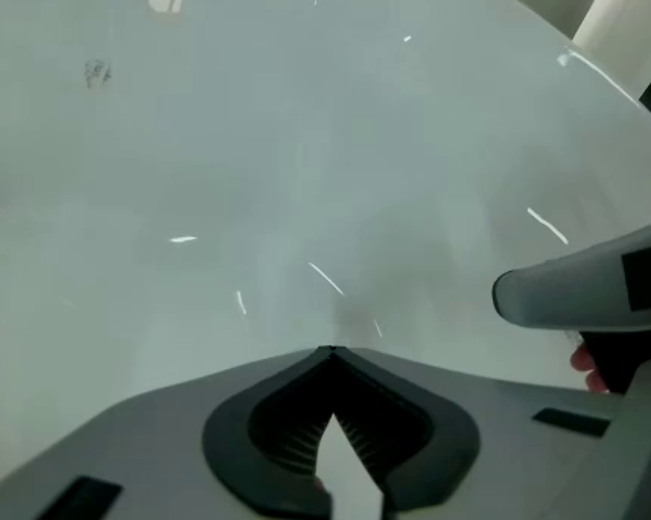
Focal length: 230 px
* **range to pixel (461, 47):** 5in
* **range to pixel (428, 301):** 12in
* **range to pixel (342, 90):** 7in
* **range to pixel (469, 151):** 8in
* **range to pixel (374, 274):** 12in
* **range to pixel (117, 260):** 9in
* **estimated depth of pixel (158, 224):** 10in
